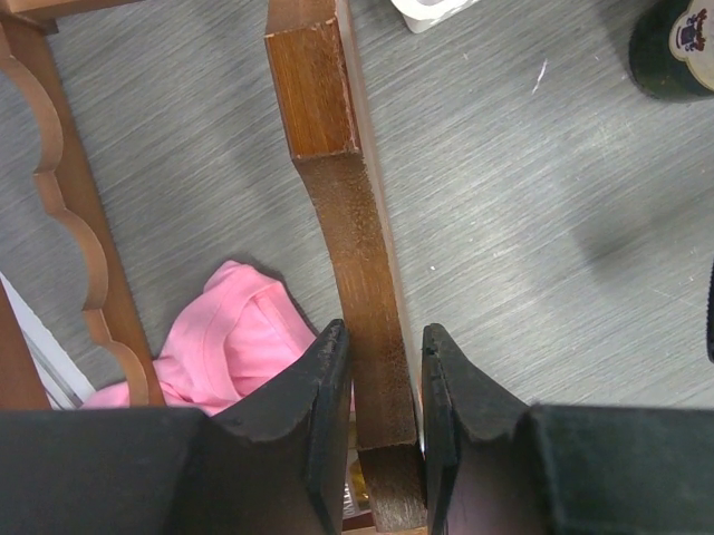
How far away from the viewer does the point at (124,394) sit in centimetres? A rough figure will do. 40 cm
Along the viewing direction, how far away is the point at (522,255) in centimetres? A rough figure will do. 37 cm
The point at (292,322) is how far from the camera in centimetres? A rough figure will do. 37 cm
Distance of the point at (690,240) from the lens in centimetres? A rough figure will do. 36 cm
